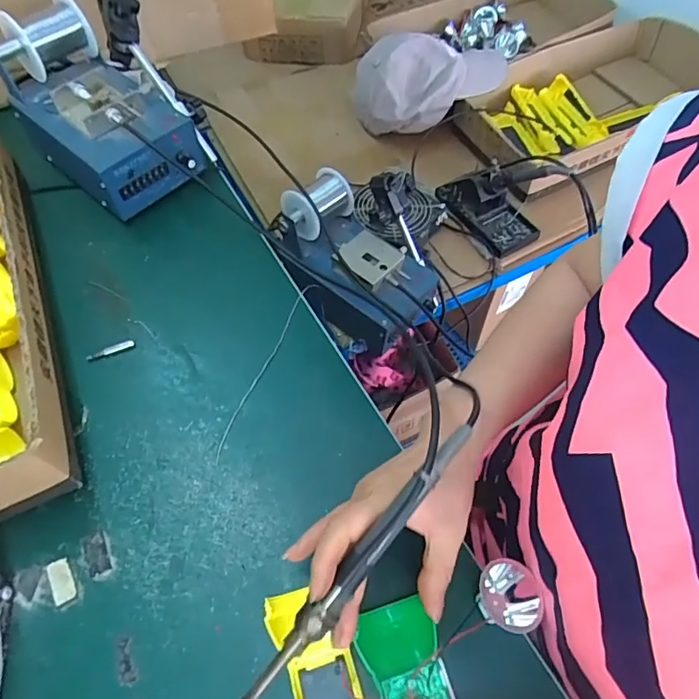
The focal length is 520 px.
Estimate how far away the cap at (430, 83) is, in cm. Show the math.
Endpoints: (355, 75), (507, 75)
Physical size ≈ 25.4 cm
Size in the image = 507 - 355 = 152 px
Depth = focal length · physical size / size in the image = 520 · 25.4 / 152 = 86.9 cm
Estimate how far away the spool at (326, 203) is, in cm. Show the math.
Endpoints: (286, 218), (345, 178)
Physical size ≈ 9.0 cm
Size in the image = √((345 - 286)² + (218 - 178)²) = 71 px
Depth = focal length · physical size / size in the image = 520 · 9.0 / 71 = 65.9 cm
